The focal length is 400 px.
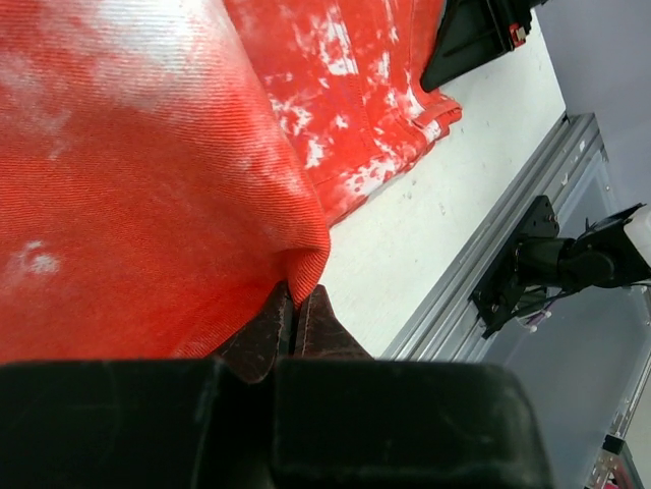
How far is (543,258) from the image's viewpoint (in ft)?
1.58

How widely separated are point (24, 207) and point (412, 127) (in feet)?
0.99

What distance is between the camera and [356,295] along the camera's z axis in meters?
0.38

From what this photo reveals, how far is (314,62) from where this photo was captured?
0.999 ft

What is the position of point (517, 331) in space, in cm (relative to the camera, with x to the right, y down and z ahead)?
(27.2, 11.4, 54.2)

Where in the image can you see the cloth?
[154,183]

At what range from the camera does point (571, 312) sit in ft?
2.06

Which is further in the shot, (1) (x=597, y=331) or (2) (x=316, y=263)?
(1) (x=597, y=331)

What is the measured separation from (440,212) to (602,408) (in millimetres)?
576

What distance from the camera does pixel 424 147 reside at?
1.217ft

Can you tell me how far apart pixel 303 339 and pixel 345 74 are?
27.9 centimetres

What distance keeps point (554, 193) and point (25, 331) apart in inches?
25.06

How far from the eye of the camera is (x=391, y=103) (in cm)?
35.3

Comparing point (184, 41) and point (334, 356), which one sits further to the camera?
point (184, 41)

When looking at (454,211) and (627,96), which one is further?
(627,96)

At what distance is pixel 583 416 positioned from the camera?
674 millimetres

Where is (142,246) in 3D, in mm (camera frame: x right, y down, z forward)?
(-83, -1, 189)

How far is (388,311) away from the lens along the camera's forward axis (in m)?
0.40
